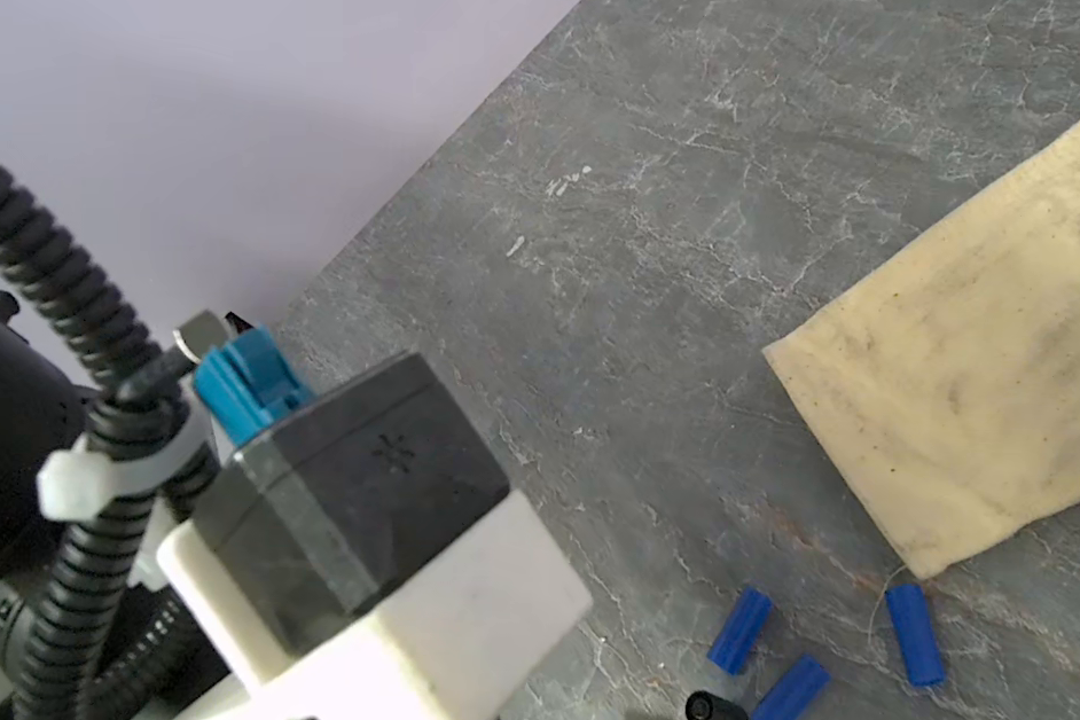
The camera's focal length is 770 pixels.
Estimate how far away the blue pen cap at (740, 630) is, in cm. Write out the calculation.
Actual span ≈ 3.4 cm
Endpoints: (722, 668), (760, 592)
Span in the image = √((760 − 722)² + (668 − 592)²) = 85 px
Depth = focal length × actual span / span in the image = 770 × 3.4 / 85 = 30.8 cm
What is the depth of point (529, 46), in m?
0.663
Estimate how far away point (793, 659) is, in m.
0.319
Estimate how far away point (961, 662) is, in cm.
28.9
